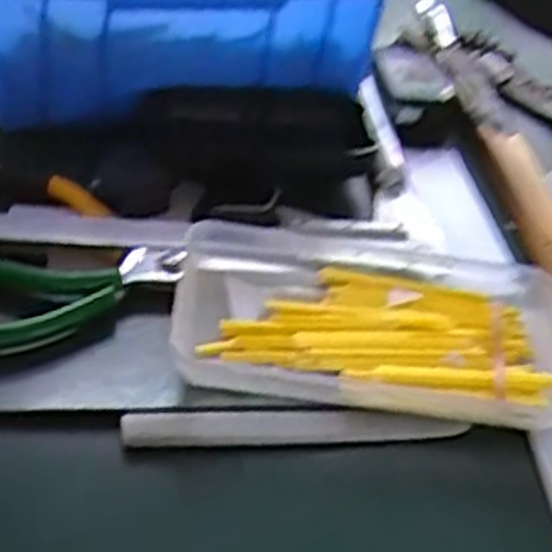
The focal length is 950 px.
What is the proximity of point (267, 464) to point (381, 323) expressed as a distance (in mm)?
78

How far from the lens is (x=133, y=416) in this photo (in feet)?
1.151

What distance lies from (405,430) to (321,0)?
22.0 centimetres

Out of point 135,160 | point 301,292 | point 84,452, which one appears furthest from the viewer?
point 135,160

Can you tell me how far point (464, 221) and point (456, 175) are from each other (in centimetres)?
2.5

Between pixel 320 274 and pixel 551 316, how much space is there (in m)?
0.097

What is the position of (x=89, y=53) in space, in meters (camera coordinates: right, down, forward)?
(-0.093, -0.111, 0.469)

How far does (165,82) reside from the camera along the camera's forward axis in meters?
0.485

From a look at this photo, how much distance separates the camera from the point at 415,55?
1.879ft

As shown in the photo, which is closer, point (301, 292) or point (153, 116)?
point (301, 292)

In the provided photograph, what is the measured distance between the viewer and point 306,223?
43.5cm

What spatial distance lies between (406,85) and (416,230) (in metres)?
0.107

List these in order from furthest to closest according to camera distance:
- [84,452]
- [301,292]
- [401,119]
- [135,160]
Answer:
[401,119], [135,160], [301,292], [84,452]

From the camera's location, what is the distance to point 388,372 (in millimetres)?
369

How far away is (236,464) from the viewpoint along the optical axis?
0.348 meters

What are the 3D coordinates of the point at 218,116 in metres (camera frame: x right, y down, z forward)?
(-0.030, -0.081, 0.482)

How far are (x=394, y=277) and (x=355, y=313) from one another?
32 mm

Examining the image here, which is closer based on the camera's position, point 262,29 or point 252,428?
point 252,428

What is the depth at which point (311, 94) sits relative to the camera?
1.661ft

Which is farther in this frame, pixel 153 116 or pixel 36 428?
pixel 153 116

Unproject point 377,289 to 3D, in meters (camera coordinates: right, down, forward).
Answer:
(0.043, 0.006, 0.403)

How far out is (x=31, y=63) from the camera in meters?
0.472

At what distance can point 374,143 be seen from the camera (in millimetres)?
473
